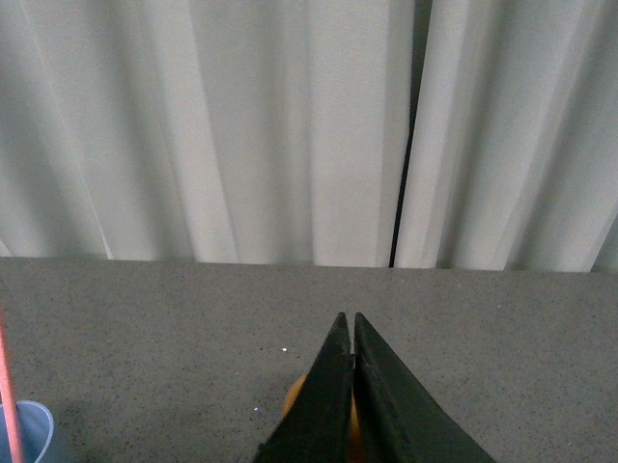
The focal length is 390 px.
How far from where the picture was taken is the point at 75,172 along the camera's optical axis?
55.4 cm

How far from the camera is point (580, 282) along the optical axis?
571 mm

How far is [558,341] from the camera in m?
0.473

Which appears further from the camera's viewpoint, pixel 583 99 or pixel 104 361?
pixel 583 99

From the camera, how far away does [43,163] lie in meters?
0.594

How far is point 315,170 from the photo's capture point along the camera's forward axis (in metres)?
0.527

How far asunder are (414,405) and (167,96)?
0.511m

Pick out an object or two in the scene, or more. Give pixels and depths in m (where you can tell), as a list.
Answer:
- holder (294, 394)
- cup (24, 434): 0.298 m

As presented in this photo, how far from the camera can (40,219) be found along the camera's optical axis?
2.063 ft

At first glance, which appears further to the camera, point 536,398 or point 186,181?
point 186,181

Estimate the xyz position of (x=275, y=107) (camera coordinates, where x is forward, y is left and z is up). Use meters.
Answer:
(0.501, 0.044, 0.168)

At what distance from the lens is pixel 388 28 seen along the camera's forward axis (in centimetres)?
41.1

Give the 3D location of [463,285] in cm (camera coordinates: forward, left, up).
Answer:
(56.9, -22.7, -7.2)

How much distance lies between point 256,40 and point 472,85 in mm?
270

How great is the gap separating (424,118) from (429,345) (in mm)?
283

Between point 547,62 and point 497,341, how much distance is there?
1.098ft

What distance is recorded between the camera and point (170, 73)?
0.464 metres

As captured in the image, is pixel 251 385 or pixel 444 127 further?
pixel 444 127
